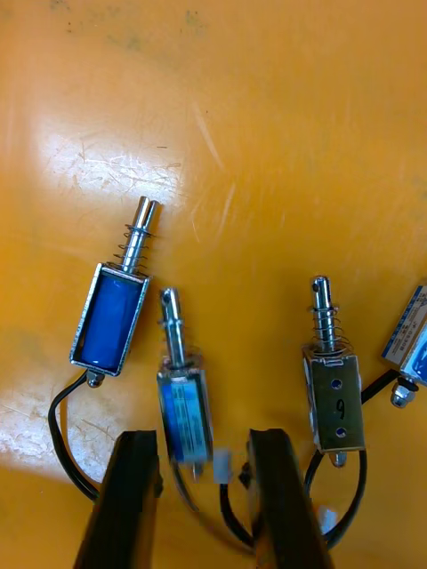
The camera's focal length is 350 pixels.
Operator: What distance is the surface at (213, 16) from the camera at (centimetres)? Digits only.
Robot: 10.0
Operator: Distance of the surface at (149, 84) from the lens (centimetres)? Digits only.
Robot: 10.3
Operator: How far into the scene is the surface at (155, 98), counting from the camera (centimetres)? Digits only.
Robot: 10.4
